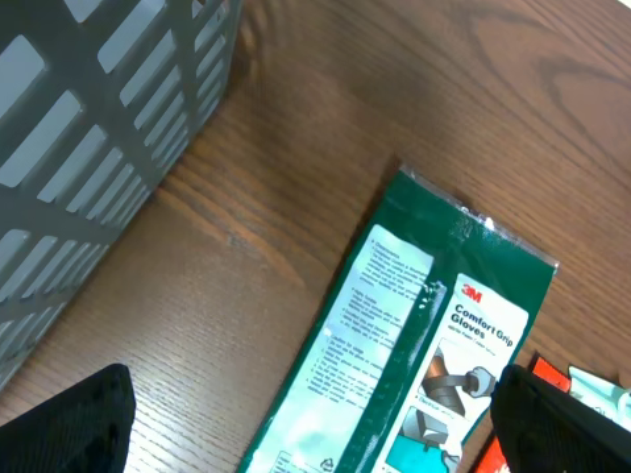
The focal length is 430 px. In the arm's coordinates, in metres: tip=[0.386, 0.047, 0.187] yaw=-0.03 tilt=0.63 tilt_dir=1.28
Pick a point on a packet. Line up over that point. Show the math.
Packet: at (419, 332)
Where the gripper would land: (255, 329)
Gap right in the picture: about 0.106 m
Gap up in the picture: about -0.001 m
Picture right, in the arm's axes = (cos(yaw), sin(yaw)) = (cos(-0.03), sin(-0.03)) = (1.000, -0.030)
Picture up, in the arm's axes = (-sin(yaw), cos(yaw)) = (0.030, 1.000)
Move = gap right * picture right + gap up * picture up = 0.106 * (1.000, -0.030) + (-0.001) * (0.030, 1.000) = (0.106, -0.004) m
New position = tip + move = (0.386, 0.047) + (0.106, -0.004) = (0.492, 0.043) m
Distance to move = sqrt(0.106^2 + (-0.004)^2) = 0.106 m
Lined up before moving (within 0.02 m)? 0.106 >= 0.02, so no
